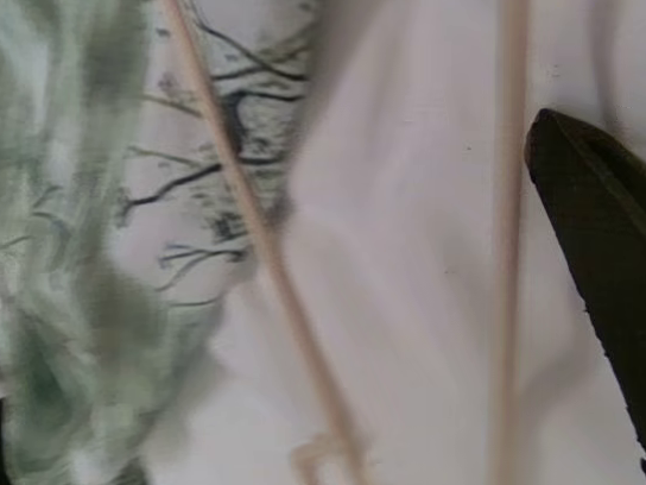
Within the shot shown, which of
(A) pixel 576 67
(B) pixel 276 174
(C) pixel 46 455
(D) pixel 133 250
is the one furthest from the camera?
(C) pixel 46 455

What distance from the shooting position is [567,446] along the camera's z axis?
14.4 cm

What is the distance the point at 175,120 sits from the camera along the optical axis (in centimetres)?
17.9

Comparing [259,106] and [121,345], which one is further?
[121,345]

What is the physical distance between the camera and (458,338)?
0.152 m

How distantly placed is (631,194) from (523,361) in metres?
0.044

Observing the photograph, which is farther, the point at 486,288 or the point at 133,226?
the point at 133,226

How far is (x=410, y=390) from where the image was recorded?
0.554ft

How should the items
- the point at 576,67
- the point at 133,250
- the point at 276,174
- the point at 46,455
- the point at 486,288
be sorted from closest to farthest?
the point at 576,67 < the point at 486,288 < the point at 276,174 < the point at 133,250 < the point at 46,455

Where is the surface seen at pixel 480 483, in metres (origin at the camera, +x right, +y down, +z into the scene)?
(0.030, 0.048, 0.165)

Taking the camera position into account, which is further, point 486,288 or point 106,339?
point 106,339

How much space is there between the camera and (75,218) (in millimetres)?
222

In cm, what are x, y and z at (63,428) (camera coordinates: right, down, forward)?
(-12.3, 8.9, 35.4)

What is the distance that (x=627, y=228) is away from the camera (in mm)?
96

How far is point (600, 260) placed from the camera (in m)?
0.102

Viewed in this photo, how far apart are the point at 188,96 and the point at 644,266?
0.111 meters

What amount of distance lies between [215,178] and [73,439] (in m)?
0.213

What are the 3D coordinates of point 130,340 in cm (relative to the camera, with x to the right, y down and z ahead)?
(-5.7, 2.9, 22.1)

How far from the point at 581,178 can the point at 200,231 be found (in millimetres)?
97

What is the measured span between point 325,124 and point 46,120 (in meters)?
0.119

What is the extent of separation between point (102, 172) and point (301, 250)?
68 millimetres

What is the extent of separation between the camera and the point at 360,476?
19.5 centimetres

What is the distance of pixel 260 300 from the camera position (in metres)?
0.195
